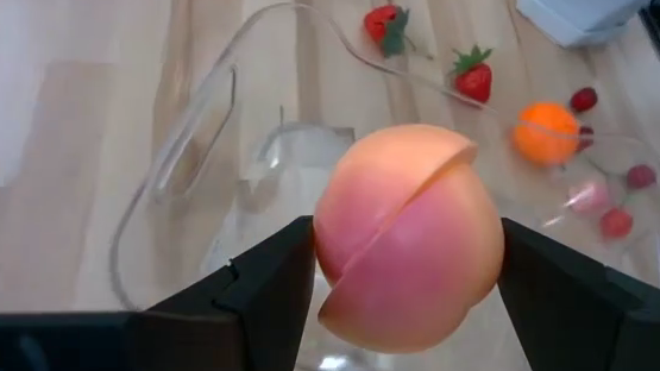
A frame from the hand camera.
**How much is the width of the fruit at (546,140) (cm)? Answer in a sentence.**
The fruit at (546,140) is roughly 5.0 cm across.

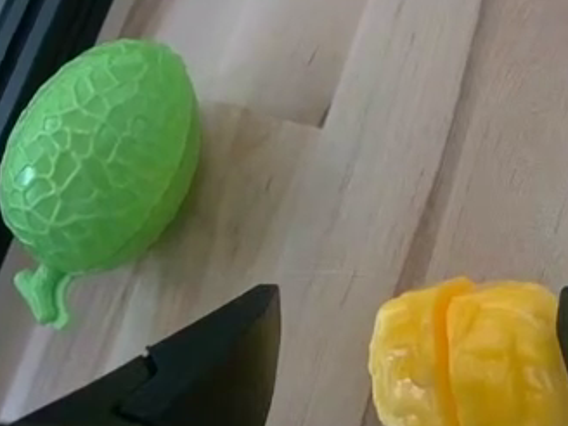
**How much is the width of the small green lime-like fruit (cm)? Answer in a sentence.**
The small green lime-like fruit is roughly 6.2 cm across.

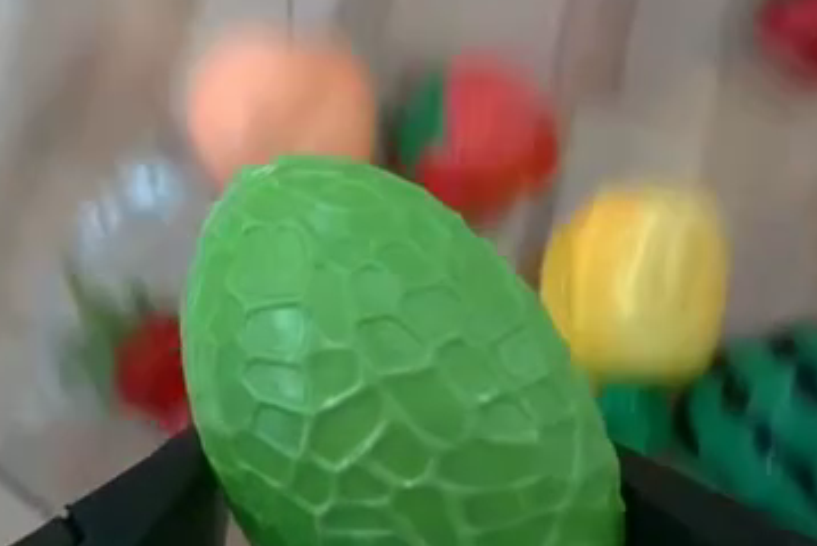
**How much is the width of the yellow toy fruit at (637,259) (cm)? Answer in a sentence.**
The yellow toy fruit at (637,259) is roughly 4.7 cm across.

